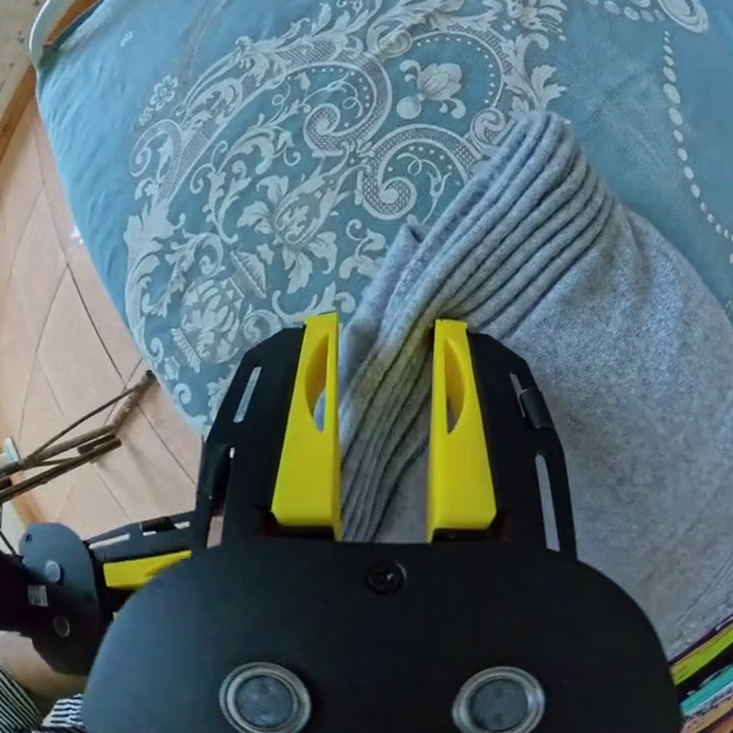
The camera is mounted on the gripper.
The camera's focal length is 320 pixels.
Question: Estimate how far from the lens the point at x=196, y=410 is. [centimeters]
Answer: 30.9 cm

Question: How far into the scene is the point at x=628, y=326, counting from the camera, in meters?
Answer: 0.201 m

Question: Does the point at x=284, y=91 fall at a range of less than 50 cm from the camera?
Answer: yes

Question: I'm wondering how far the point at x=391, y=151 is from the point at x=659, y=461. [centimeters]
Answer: 36.3 cm

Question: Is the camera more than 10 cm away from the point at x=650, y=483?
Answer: yes

